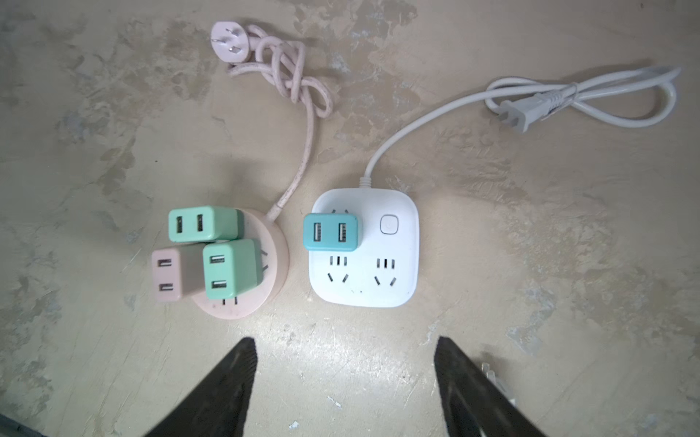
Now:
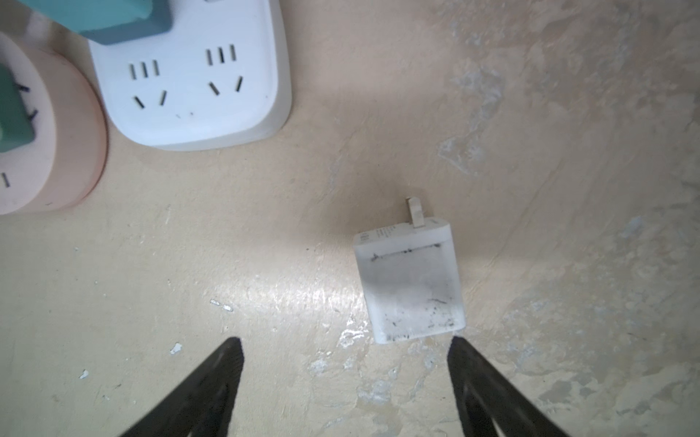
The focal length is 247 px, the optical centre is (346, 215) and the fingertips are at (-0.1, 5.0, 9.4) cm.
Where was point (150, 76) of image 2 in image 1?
[341, 264]
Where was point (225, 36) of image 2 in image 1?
[390, 254]
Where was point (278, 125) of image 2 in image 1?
[406, 301]
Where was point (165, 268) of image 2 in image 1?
[301, 365]
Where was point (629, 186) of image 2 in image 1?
[647, 391]
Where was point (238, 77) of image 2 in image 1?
[393, 277]
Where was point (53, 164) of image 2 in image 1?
[268, 298]
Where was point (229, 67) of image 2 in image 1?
[388, 271]
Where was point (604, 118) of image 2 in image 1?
[627, 338]
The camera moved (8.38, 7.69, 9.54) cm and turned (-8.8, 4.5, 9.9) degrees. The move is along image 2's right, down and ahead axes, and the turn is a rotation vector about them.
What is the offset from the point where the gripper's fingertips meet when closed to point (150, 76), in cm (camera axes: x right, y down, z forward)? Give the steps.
Match in image 1: (341, 264)
Lens distortion: small
Without the rotation = (341, 264) rotated by (8.8, -4.5, -9.9) degrees = (327, 227)
Parallax in x = 327 - 150 = 177 px
Pixels from centre = 327 - 346 = -19 px
Depth = (focal length · move right - pixels from centre · move ahead) / parallax = (247 · 8.38 - (-19) · 9.54) / 177 = (2069.86 - (-181.26)) / 177 = 2251.12 / 177 = 12.7 cm
Right of the camera ≈ -10.1 cm
Down from the camera ≈ -6.7 cm
From the fingertips = (right, down, depth) - fingertips = (-10.1, -6.7, 12.7) - (-0.1, 5.0, 9.4) = (-10.0, -11.7, 3.3) cm
Between the fingers? no
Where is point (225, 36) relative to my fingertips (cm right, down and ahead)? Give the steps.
Match in image 1: (390, 254)
Lens distortion: small, but non-square pixels can throw off triangulation
Estimated depth ≈ 12.3 cm
Right of the camera ≈ -6.0 cm
Down from the camera ≈ -8.4 cm
From the fingertips = (right, down, depth) - fingertips = (-6.0, -8.4, 12.3) - (-0.1, 5.0, 9.4) = (-5.9, -13.4, 2.9) cm
Between the fingers? no
